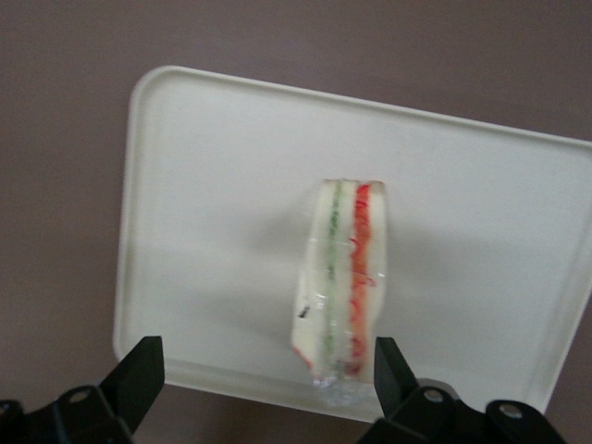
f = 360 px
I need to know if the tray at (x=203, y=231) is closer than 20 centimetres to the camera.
no
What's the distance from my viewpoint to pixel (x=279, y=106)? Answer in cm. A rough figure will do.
27
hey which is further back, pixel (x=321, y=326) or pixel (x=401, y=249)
pixel (x=401, y=249)
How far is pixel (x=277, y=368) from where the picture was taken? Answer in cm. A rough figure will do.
32
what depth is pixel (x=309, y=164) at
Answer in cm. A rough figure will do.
28
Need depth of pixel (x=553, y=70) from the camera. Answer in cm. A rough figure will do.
26
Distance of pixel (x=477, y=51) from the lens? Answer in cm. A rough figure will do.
26
